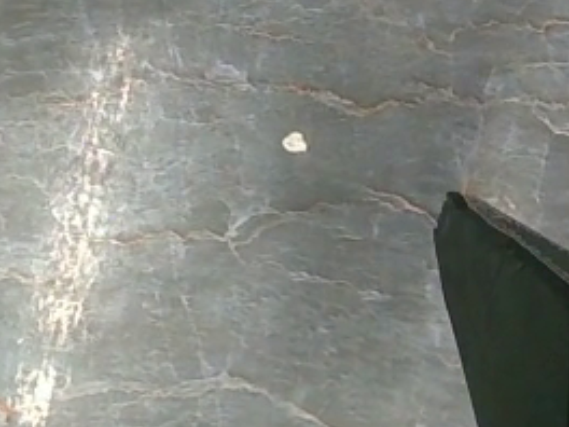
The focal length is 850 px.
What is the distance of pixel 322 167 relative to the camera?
25.8 centimetres

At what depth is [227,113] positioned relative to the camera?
0.851 feet

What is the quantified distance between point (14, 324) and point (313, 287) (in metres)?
0.098

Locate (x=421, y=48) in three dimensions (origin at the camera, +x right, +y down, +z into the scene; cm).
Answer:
(4.1, -4.9, 25.1)

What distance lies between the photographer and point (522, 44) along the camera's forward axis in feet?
0.815

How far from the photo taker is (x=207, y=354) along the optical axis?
0.879 ft

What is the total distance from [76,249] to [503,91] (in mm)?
140

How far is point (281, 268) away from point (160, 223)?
4.0 centimetres

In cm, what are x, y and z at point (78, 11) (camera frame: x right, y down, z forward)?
(-6.6, -6.4, 26.1)

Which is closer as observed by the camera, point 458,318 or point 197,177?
point 458,318

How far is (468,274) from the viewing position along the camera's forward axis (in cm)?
13.8

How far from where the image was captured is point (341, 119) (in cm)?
25.6

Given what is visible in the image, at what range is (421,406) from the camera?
26.2 cm

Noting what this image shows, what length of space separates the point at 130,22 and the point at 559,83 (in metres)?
0.131

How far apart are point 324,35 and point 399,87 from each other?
27mm

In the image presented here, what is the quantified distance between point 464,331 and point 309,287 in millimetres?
122

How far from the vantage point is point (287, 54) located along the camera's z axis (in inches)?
10.06

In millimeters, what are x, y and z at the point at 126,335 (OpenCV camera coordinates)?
(-51, 38, 270)

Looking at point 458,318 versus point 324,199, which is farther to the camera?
point 324,199

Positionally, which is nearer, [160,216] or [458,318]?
[458,318]

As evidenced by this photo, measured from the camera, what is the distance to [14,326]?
274 mm
